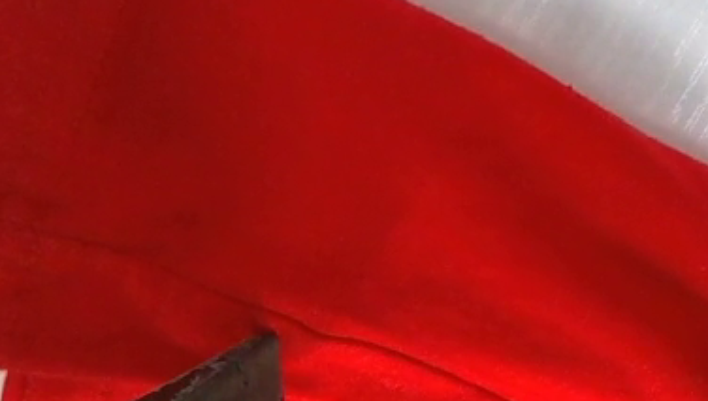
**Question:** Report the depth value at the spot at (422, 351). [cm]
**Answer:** ~15.7 cm

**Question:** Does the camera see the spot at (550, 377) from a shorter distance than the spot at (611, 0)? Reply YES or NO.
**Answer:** NO

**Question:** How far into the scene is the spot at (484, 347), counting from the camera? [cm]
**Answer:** ~15.5 cm

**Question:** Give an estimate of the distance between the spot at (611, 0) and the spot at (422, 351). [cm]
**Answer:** ~7.4 cm

